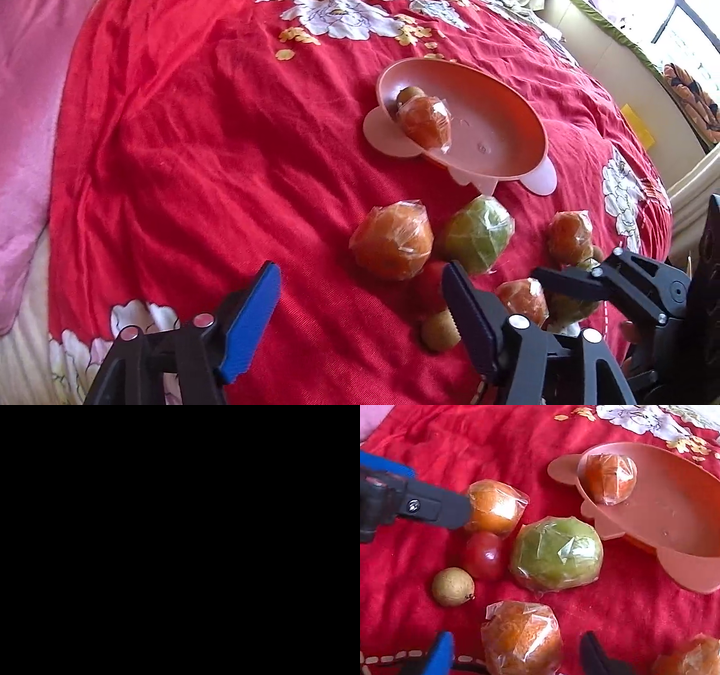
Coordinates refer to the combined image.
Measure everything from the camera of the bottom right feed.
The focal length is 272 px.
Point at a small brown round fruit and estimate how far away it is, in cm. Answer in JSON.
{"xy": [452, 586], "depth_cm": 14.4}
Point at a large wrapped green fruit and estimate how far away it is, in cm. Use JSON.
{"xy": [556, 553], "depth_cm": 13.3}
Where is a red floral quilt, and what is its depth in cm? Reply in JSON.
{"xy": [475, 410], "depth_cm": 31.1}
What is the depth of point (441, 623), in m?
0.14
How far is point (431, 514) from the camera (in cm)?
10.7
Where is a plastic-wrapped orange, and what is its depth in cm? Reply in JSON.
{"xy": [520, 650], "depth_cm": 10.3}
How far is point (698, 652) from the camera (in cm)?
9.7
